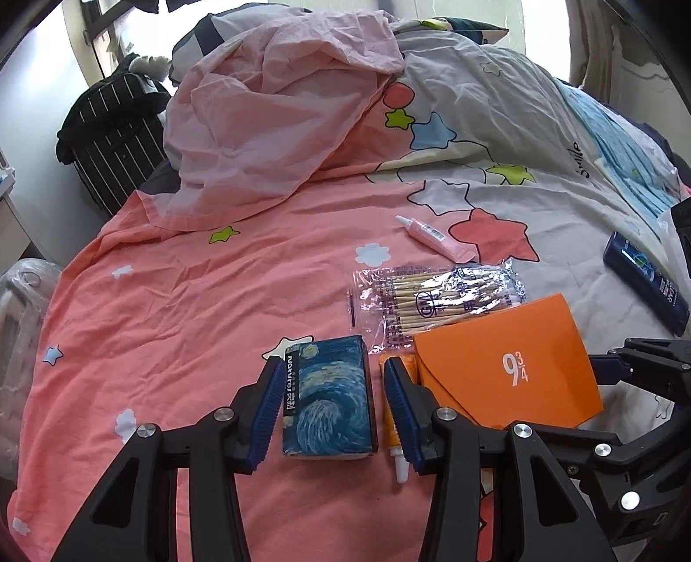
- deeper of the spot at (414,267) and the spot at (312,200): spot at (312,200)
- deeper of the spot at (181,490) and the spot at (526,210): spot at (526,210)
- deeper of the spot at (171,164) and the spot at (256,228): spot at (171,164)
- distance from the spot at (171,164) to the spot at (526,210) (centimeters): 57.4
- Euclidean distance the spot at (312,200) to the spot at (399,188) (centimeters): 9.1
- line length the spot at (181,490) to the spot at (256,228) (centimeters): 23.9
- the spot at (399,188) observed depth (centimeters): 26.6
